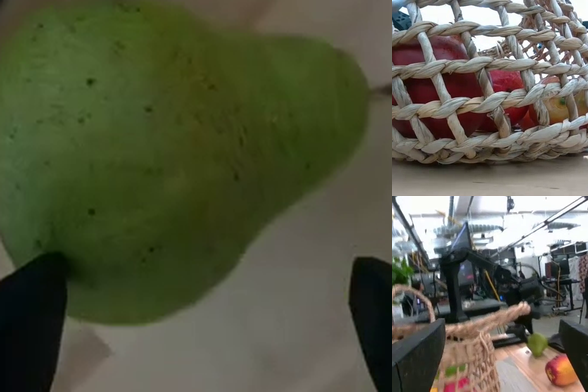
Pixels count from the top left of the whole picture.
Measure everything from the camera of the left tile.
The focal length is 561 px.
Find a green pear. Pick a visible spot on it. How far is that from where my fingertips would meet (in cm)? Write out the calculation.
Where the fingertips would meet: at (220, 289), depth ≈ 11.0 cm
Green pear: at (155, 152), depth ≈ 10.4 cm
Ahead = object depth - fingertip depth = 10.4 - 11.0 = -0.6 cm
Right of the fingertips ≈ -1.2 cm
Down from the fingertips ≈ -2.6 cm
Distance = √(ahead² + right² + down²) = √((-0.6)² + (-1.2)² + (-2.6)²) = 2.9 cm
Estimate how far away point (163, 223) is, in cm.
10.5
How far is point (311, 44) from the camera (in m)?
0.15
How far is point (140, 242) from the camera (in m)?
0.11
